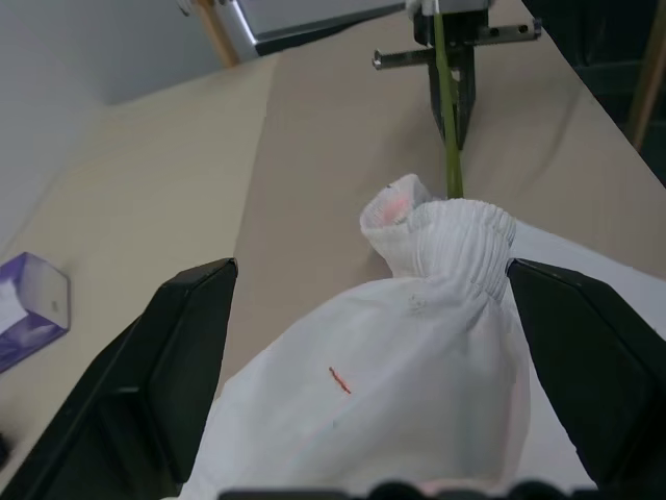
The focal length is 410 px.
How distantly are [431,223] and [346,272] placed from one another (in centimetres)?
11.0

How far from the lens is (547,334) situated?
0.285ft

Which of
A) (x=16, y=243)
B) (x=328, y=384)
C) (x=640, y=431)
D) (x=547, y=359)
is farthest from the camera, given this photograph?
(x=16, y=243)

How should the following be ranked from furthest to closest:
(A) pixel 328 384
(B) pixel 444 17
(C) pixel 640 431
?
1. (B) pixel 444 17
2. (A) pixel 328 384
3. (C) pixel 640 431

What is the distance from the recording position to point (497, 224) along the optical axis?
0.768 feet

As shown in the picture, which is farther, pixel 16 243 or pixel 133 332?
pixel 16 243

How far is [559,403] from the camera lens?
3.26 inches

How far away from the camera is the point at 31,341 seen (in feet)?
1.319

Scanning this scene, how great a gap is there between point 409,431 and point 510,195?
0.220m

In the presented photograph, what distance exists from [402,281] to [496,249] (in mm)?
57

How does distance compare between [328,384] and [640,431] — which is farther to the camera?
[328,384]

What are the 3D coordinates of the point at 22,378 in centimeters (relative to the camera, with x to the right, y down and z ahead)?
(-30.5, 12.5, 39.4)

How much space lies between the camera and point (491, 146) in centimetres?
38.0

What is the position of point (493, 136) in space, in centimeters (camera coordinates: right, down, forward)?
(15.2, -10.9, 38.7)

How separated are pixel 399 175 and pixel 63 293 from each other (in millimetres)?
388

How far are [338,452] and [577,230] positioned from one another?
230 mm

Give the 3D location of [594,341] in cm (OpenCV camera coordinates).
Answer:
(4.6, 1.6, 7.1)

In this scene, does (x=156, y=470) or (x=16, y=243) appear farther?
(x=16, y=243)

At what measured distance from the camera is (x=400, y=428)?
0.197 metres

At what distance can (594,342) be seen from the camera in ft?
0.233

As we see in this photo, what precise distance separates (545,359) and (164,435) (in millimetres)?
77

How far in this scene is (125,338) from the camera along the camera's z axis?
0.216ft

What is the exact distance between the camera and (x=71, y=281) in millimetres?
471
